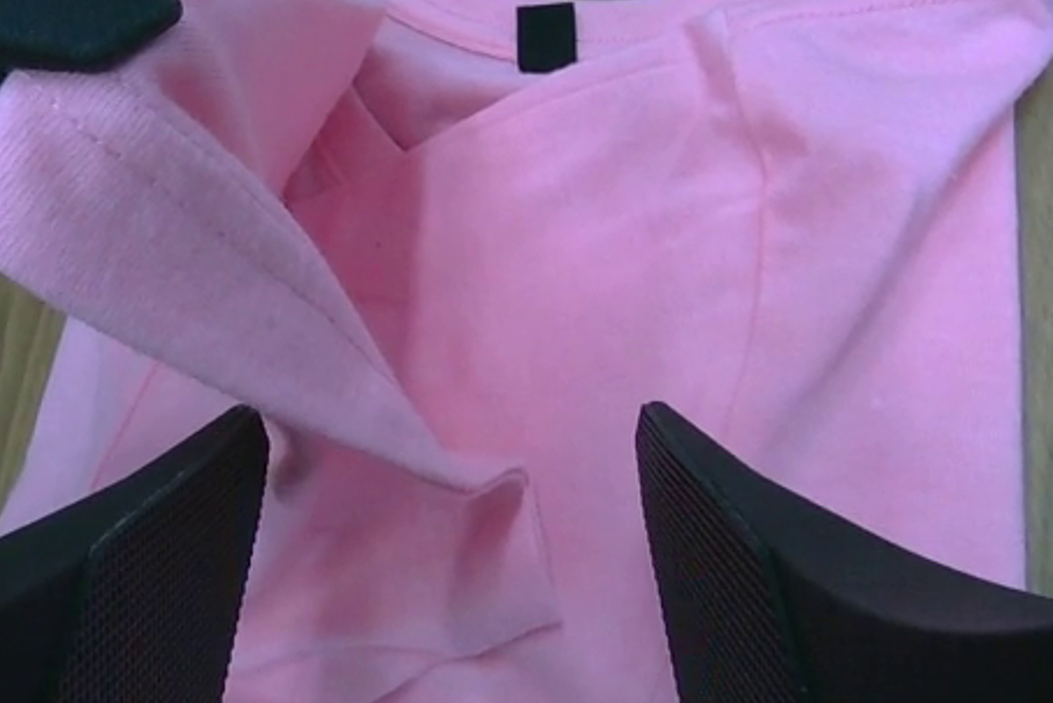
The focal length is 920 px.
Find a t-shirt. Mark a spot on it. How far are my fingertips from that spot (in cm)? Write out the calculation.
Where the fingertips would meet: at (448, 427), depth ~ 14.9 cm
T-shirt: at (318, 214), depth ~ 24.1 cm
Ahead = object depth - fingertip depth = 24.1 - 14.9 = 9.2 cm
Right of the fingertips ~ -3.7 cm
Down from the fingertips ~ -4.4 cm
Total distance = sqrt(ahead**2 + right**2 + down**2) = sqrt(9.2**2 + (-3.7)**2 + (-4.4)**2) = 10.8 cm
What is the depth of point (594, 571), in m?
0.19
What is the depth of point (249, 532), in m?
0.14
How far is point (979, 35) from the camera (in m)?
0.20
